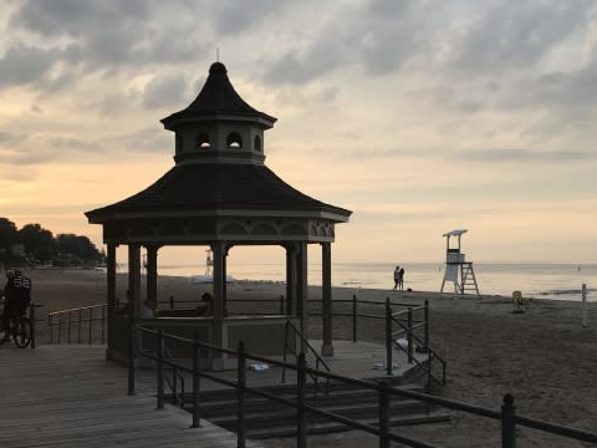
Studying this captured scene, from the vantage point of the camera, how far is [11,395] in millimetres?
9708

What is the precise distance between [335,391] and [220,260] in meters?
3.11

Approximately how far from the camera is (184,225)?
13.1 m

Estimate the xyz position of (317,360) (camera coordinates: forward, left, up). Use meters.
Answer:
(11.80, -0.29, -2.08)

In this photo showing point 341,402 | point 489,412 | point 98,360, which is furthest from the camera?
point 98,360

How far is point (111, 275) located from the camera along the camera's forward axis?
14425 mm

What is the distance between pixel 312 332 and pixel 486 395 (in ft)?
33.2

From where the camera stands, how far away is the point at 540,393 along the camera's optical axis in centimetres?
1506

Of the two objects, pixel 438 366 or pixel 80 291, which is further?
pixel 80 291

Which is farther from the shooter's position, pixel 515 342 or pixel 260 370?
pixel 515 342

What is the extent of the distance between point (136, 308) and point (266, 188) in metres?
3.11

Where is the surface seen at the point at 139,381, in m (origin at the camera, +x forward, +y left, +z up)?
(11.15, 2.30, -2.28)

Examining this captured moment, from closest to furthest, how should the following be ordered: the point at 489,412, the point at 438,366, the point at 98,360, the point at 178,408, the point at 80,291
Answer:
the point at 489,412 → the point at 178,408 → the point at 98,360 → the point at 438,366 → the point at 80,291

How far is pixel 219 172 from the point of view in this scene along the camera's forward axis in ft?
46.4

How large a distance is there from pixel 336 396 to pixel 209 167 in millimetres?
5301

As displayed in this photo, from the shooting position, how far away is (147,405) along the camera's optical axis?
927 cm

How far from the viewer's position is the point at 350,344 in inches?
656

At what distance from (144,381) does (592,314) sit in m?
27.4

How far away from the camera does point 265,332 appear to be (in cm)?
1314

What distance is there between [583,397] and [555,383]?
143 centimetres

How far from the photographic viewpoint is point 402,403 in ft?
36.8

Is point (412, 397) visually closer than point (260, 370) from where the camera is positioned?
Yes

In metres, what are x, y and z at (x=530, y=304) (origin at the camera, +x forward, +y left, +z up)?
(39.78, -11.81, -4.09)
